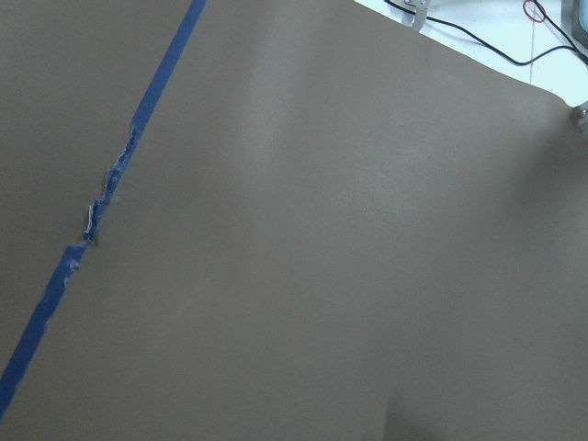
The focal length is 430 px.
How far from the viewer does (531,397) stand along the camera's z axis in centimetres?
31.1

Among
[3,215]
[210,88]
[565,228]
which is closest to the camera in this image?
[3,215]

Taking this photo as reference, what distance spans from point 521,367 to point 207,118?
0.965ft

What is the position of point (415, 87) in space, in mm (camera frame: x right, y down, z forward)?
(107, -119, 376)

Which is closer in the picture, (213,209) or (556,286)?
(213,209)

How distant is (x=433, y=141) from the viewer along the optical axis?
363mm

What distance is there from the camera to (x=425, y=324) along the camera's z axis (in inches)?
12.03

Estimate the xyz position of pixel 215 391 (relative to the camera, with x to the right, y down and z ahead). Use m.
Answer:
(-0.047, 0.100, 0.254)

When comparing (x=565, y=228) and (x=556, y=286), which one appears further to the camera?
(x=565, y=228)

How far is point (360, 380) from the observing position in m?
0.281

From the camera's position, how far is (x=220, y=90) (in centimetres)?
31.7

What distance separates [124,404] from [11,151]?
0.167m

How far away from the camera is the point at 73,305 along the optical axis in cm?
24.6

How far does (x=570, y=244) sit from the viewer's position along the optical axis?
0.373 metres

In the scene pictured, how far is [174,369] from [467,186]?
26.7cm

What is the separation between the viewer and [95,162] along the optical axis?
0.898 ft

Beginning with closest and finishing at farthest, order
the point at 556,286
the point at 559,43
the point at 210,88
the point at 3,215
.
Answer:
1. the point at 3,215
2. the point at 210,88
3. the point at 556,286
4. the point at 559,43

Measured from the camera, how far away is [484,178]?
1.204ft

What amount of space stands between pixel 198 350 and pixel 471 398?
7.51 inches

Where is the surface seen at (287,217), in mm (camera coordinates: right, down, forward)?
(-5, -4, 302)

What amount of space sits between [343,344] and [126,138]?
0.199 m

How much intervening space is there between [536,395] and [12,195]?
0.379 m
